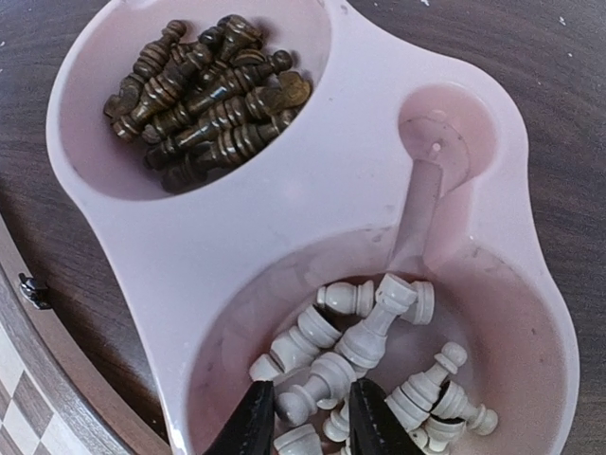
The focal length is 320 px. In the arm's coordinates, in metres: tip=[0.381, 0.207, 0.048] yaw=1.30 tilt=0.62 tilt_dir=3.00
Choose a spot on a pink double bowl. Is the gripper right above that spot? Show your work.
Pink double bowl: at (396, 174)
Where the gripper would land: (312, 397)
Error right in the picture ≈ 0.026 m
Error up in the picture ≈ 0.066 m
Picture right, in the arm's axes = (cos(yaw), sin(yaw)) = (cos(1.30), sin(1.30)) = (0.267, 0.964)
Picture up, in the arm's axes = (-sin(yaw), cos(yaw)) = (-0.964, 0.267)
Move = error right × picture right + error up × picture up = 0.026 × (0.267, 0.964) + 0.066 × (-0.964, 0.267) = (-0.057, 0.043) m
New position = tip + move = (0.381, 0.207) + (-0.057, 0.043) = (0.324, 0.250) m
Length of the move = √((-0.057)² + 0.043²) = 0.071 m
Lined up (within 0.02 m)? 0.071 ≥ 0.02, so no
